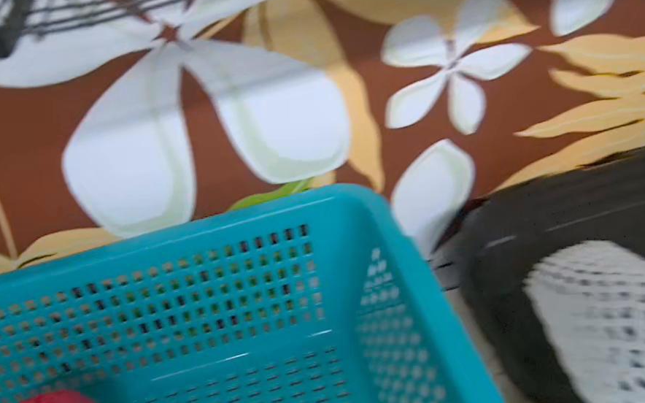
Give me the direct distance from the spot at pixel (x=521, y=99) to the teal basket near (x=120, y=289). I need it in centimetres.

They're about 30.3 centimetres apart.

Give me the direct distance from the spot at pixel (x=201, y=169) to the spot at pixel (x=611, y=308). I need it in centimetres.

They're about 24.2 centimetres apart.

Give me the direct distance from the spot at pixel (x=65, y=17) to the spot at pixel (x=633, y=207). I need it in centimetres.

They're about 36.1 centimetres apart.

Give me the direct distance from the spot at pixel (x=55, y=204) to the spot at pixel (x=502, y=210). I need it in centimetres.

They're about 30.2 centimetres apart.

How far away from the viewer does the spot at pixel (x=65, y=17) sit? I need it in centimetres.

It's 25.1 centimetres away.

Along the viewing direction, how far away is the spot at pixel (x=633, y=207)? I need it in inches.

Its depth is about 13.5 inches.

